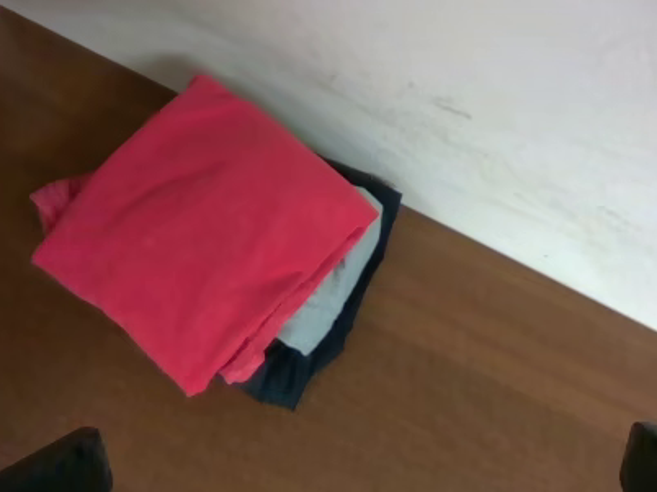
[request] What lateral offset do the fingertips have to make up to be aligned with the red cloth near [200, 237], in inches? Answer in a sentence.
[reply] The left/right gap between the gripper fingers and the red cloth near [200, 237] measures 5.6 inches left.
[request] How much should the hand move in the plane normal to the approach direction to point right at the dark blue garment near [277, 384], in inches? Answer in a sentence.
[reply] The alignment correction needed for the dark blue garment near [277, 384] in the gripper's frame is 3.4 inches left and 9.5 inches down.
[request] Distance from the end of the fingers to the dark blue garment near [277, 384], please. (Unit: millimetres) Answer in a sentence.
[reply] The dark blue garment near [277, 384] sits 409 millimetres from the gripper's fingertips.
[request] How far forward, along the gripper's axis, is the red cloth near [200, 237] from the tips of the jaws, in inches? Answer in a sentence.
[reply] Looking down the gripper's axis, the fingertips are behind the red cloth near [200, 237] by 13.3 inches.
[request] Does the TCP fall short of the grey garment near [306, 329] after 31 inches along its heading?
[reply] nope
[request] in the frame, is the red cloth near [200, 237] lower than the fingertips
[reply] Nope.
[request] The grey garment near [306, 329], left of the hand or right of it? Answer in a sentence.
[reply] Compared with the jaws, the grey garment near [306, 329] is off to the left.
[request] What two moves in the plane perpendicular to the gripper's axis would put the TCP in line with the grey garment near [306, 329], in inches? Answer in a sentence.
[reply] In gripper coordinates, pointing the fingers straight at the grey garment near [306, 329] calls for a shift of 2.2 inches left and 7.3 inches down.
